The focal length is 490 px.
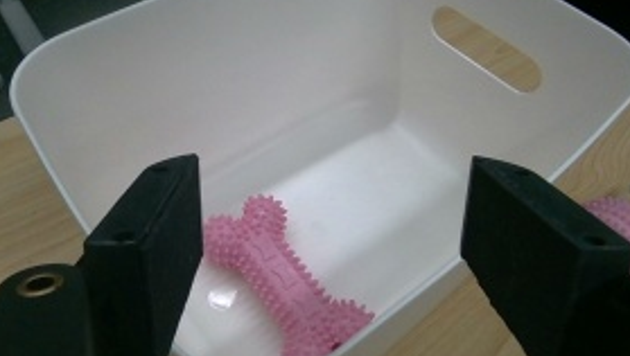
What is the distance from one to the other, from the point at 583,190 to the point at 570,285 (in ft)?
1.170

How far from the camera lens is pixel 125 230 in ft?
0.230

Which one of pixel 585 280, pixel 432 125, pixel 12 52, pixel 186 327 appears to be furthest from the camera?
pixel 12 52

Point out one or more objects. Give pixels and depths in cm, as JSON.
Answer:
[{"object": "spiky pink rubber bone", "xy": [283, 276], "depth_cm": 27.6}, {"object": "white plastic tub", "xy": [147, 39], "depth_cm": 23.8}]

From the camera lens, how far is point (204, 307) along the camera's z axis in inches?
11.35

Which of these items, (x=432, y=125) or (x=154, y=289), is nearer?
(x=154, y=289)

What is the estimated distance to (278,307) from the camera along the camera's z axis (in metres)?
0.270

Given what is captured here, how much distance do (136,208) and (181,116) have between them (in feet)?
0.733

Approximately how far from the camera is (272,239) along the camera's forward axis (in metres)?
0.289

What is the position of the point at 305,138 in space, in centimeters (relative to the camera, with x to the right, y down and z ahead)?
(-0.7, -3.0, 37.6)

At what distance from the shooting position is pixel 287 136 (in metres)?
0.371

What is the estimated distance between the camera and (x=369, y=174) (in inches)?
14.39

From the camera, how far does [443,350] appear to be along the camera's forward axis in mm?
299

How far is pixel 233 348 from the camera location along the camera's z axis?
0.277 meters

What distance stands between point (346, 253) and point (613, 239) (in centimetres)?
25.6

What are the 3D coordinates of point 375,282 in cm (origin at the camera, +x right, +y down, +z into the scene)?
(3.8, 6.6, 31.4)

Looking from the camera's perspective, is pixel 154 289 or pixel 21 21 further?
pixel 21 21

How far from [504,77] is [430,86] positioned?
0.141m
